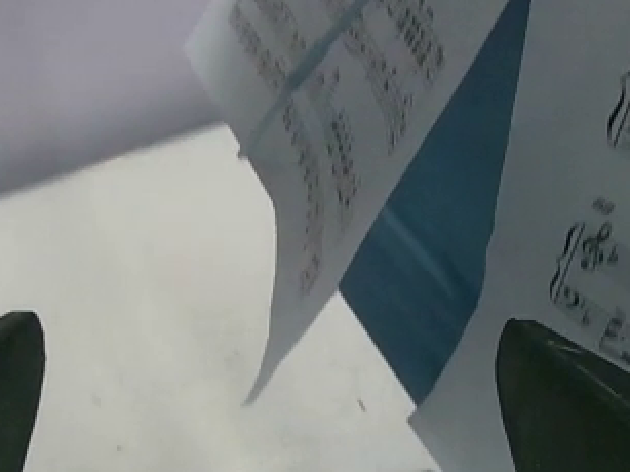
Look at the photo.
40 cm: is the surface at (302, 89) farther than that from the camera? No.
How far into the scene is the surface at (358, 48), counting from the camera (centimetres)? 24.6 cm.
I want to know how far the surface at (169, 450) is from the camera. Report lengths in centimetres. 67.5 cm.
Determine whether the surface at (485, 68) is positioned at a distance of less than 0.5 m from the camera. Yes.
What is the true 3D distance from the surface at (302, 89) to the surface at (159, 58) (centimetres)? 66.4 cm.
